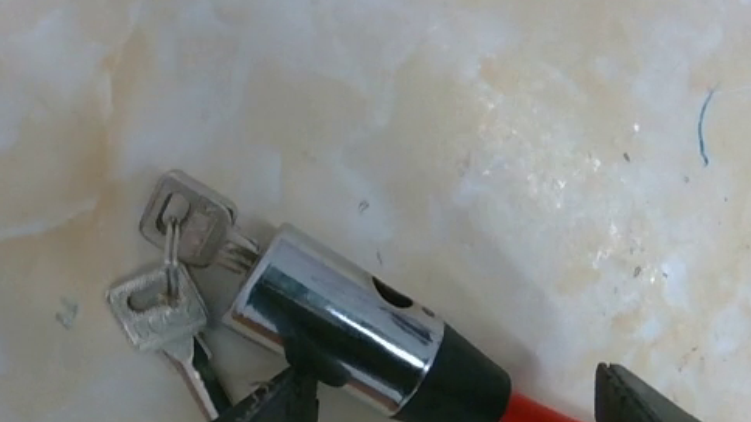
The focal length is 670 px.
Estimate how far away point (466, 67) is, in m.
0.15
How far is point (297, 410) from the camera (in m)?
0.13
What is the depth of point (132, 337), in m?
0.14
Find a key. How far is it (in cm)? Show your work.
Pixel: (185, 207)
Edge pixels: (181, 261), (222, 196)
Size in pixels = √((222 - 181)² + (261 - 196)²) = 77 px
Actual size ≈ 1.7 cm
Distance = focal length · actual size / size in pixels = 670 · 1.7 / 77 = 14.8 cm
